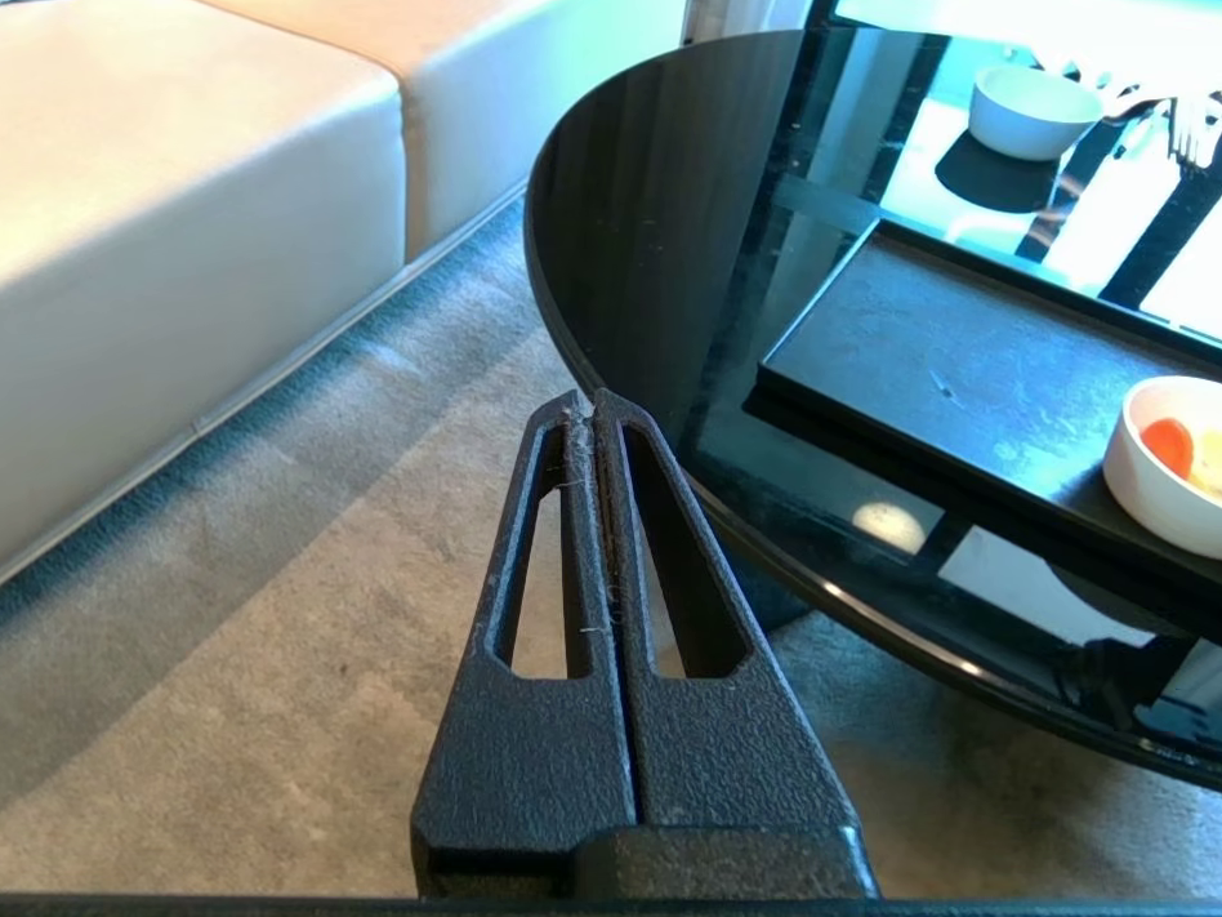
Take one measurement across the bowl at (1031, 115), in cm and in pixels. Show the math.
True span ≈ 10.5 cm
Edge pixels: (973, 100), (1086, 129)
Apparent span = sqrt((1086 - 973)^2 + (129 - 100)^2) = 117 px
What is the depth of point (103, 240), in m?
0.704
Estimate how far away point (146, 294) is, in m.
0.768
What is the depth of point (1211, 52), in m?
1.747
